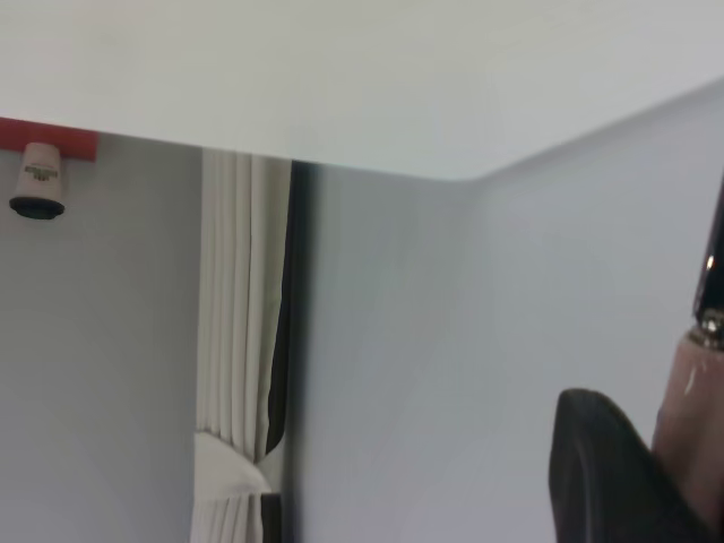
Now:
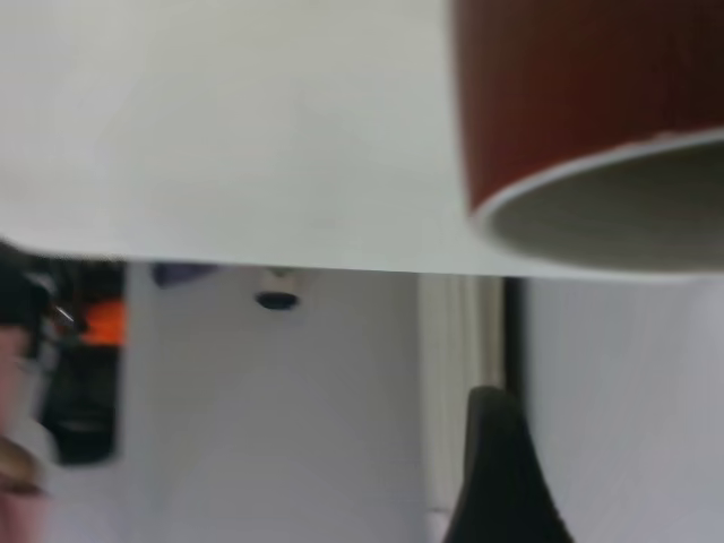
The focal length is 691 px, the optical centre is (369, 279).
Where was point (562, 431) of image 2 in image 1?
[350, 335]
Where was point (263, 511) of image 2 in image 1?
[20, 436]
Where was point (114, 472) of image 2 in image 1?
out of view
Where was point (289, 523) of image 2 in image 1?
[51, 447]
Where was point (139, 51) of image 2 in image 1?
out of view
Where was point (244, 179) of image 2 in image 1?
out of view
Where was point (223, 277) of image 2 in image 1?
out of view
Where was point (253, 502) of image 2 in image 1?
[9, 427]
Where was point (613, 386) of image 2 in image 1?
[402, 285]
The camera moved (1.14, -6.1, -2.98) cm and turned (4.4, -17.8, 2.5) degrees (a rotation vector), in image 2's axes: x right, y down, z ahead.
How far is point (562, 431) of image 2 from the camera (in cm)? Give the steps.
Same point in image 1: (350, 335)
Lens distortion: small
Without the rotation = (350, 335) rotated by (-4.4, 17.8, -2.5) degrees = (575, 389)
Disparity in y = 389 − 431 = -42 px
Pixels from centre = 389 − 279 = 110 px
Depth = (focal length × move down − pixels from centre × move ahead) / disparity = (691 × (-6.1) − 110 × (-2.98)) / (-42) = (-4215.1 − (-327.8)) / (-42) = -3887.3 / (-42) = 92.6 cm
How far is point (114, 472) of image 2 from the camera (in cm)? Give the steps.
Same point in image 1: out of view, so can't triangulate
Estimated depth ≈ 148.6 cm
